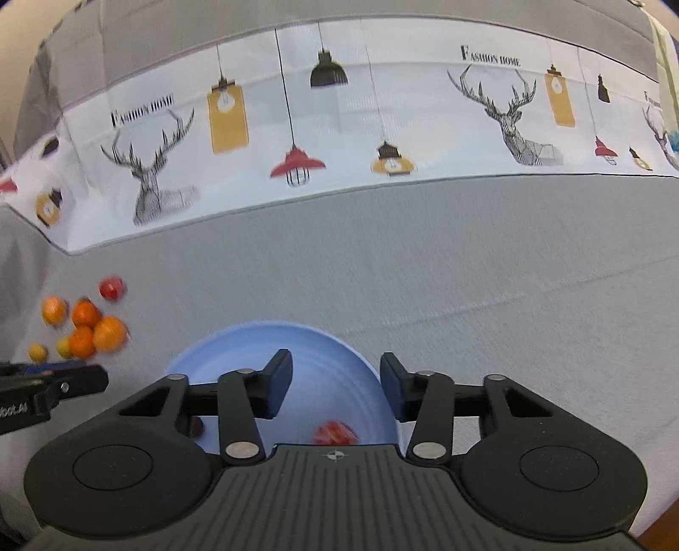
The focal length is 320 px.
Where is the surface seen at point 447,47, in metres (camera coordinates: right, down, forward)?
(0.186, -0.400, 0.403)

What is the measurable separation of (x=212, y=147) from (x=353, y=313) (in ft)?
1.18

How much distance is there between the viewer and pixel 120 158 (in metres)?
0.44

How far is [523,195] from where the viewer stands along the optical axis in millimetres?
379

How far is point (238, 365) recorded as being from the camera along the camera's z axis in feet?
0.82

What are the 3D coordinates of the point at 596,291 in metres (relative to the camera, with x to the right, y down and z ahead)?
(0.285, 0.009, 0.263)

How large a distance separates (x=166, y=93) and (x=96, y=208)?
243 millimetres

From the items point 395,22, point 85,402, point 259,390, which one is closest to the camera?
point 259,390

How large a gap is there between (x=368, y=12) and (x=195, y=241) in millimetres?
452

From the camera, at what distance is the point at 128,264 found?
1.204 feet

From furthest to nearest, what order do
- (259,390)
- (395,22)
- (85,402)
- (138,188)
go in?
(138,188) > (395,22) > (85,402) > (259,390)

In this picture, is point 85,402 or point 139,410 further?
point 85,402

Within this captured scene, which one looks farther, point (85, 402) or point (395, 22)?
point (395, 22)

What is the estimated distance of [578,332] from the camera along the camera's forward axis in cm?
23.8

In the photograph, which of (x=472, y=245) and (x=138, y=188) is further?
(x=138, y=188)

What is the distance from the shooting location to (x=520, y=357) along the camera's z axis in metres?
0.23

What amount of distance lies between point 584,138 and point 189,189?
2.444 ft

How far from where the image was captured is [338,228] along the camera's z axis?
363 millimetres

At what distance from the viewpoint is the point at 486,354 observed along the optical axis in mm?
243

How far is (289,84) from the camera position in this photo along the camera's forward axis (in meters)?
0.42

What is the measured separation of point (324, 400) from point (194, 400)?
0.16 metres

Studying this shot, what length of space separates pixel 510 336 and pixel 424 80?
1.367 feet

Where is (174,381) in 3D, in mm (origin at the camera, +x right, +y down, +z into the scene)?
(-51, 30, 86)
